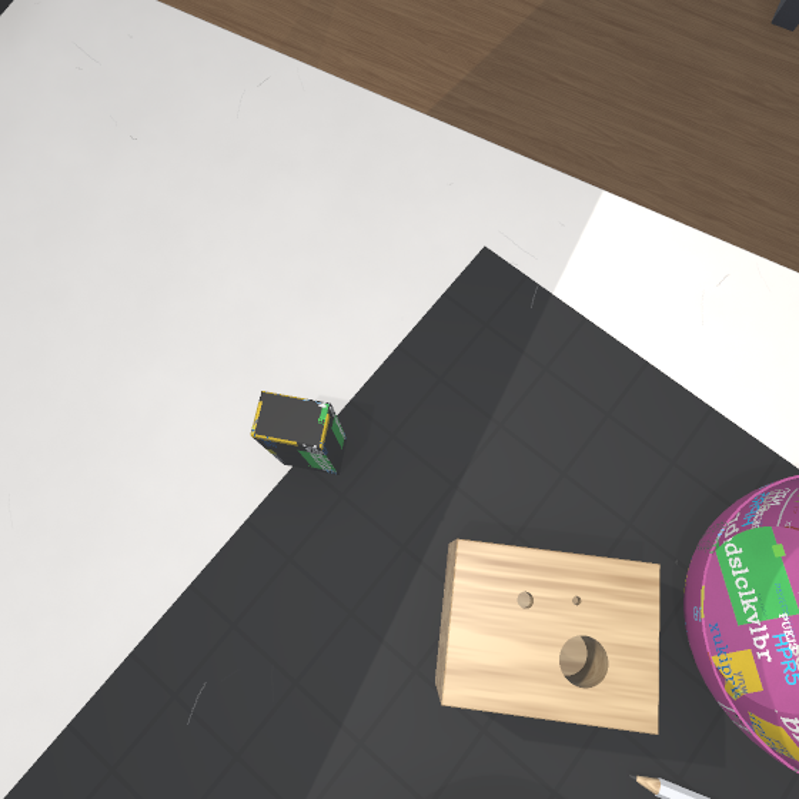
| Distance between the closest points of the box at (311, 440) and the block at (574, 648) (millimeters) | 75 |
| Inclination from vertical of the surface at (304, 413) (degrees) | 90 |
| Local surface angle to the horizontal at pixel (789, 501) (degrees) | 60 |
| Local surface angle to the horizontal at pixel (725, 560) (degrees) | 0 |
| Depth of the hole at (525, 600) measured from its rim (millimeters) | 8 |
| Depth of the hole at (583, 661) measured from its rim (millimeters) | 34 |
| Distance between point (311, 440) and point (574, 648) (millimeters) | 172 |
